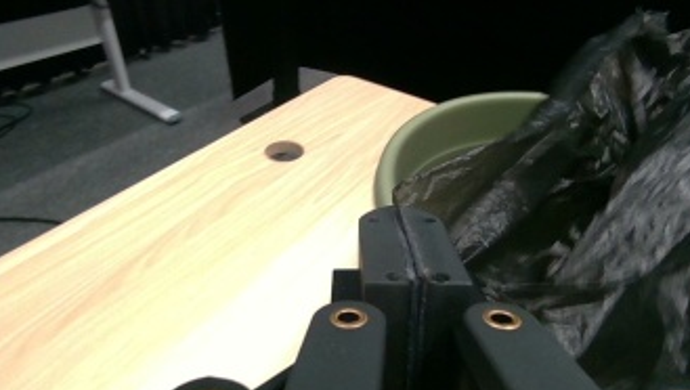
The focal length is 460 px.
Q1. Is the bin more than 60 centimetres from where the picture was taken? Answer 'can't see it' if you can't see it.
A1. no

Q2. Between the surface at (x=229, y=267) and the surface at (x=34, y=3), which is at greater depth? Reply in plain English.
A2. Out of the surface at (x=229, y=267) and the surface at (x=34, y=3), the one further from the camera is the surface at (x=34, y=3).

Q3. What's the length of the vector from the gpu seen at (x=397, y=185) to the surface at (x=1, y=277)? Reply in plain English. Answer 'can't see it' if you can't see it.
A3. can't see it

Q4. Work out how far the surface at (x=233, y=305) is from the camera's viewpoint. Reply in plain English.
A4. The surface at (x=233, y=305) appears at a camera distance of 39.5 centimetres.

